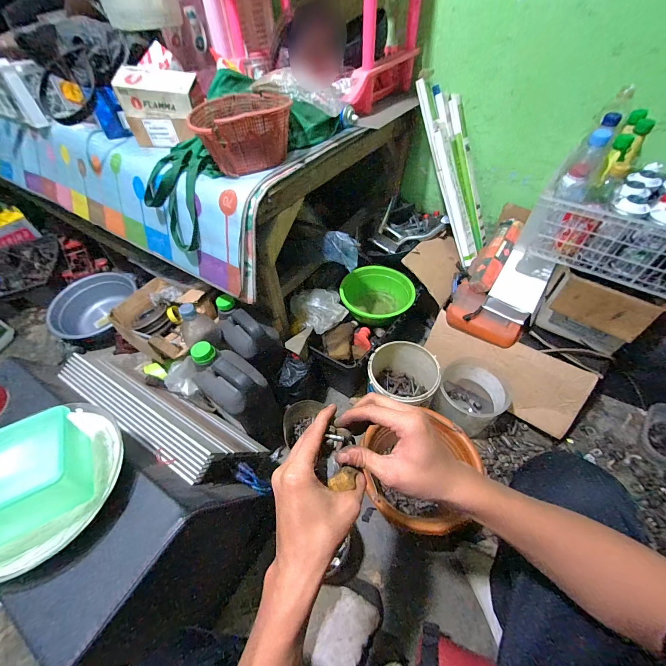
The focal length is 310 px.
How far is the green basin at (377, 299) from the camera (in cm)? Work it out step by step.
Edges: (339, 295), (416, 295)
Physical size ≈ 24.4 cm
Size in the image = 416 - 339 = 77 px
Distance from the camera = focal length · physical size / size in the image = 310 · 24.4 / 77 = 98.2 cm
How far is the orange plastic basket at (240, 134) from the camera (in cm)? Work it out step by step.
Edges: (188, 126), (289, 126)
Physical size ≈ 20.7 cm
Size in the image = 289 - 188 = 101 px
Distance from the camera = focal length · physical size / size in the image = 310 · 20.7 / 101 = 63.5 cm
